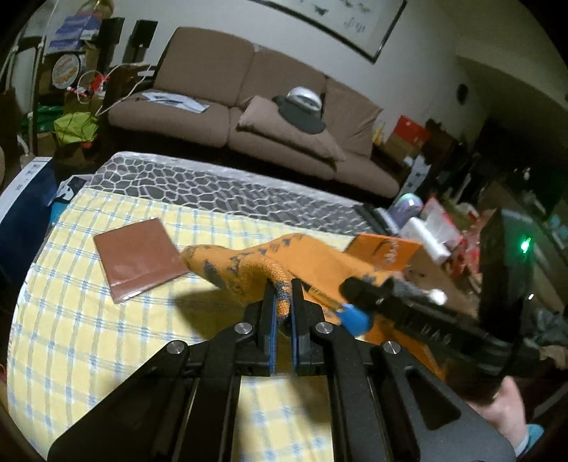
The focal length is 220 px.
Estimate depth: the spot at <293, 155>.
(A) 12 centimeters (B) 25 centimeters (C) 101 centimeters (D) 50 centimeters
(C)

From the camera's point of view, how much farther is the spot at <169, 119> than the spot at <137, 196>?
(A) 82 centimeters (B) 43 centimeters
(B)

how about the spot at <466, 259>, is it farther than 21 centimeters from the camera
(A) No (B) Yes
(B)

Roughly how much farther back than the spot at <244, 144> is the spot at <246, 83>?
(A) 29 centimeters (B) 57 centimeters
(A)

